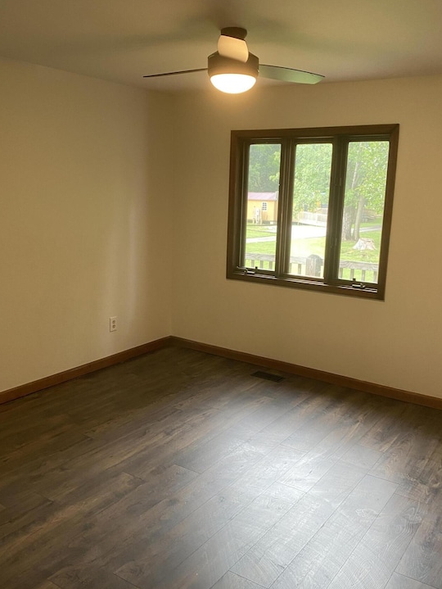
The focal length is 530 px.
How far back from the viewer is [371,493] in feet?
8.96

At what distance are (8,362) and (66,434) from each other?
2.71ft

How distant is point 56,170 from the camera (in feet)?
12.9

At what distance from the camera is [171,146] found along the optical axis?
493cm

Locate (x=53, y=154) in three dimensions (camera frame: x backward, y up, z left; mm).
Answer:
(-3872, 1022, 1221)

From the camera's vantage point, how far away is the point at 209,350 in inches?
198

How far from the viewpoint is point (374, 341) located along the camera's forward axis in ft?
13.4

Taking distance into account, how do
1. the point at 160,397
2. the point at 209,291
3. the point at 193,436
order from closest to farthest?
the point at 193,436 < the point at 160,397 < the point at 209,291

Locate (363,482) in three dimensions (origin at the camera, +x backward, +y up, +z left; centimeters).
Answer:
(-283, -102, -77)

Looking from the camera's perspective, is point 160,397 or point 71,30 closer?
point 71,30

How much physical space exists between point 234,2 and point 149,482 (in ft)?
7.70

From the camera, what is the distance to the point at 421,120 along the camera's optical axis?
3.66m

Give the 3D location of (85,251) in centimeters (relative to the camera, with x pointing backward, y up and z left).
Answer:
(-424, 35, 108)

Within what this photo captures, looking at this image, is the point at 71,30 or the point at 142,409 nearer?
the point at 71,30

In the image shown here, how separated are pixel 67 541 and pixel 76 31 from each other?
2508mm

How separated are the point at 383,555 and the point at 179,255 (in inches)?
134

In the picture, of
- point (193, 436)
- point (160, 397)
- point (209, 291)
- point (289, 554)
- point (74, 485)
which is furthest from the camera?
point (209, 291)

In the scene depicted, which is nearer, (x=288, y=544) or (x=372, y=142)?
(x=288, y=544)

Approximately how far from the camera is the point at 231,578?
2.10 metres

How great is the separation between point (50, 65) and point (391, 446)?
3.39 m

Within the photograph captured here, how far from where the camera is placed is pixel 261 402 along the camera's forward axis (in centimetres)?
388

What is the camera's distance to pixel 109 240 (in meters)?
4.45

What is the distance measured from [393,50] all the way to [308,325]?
2.22m
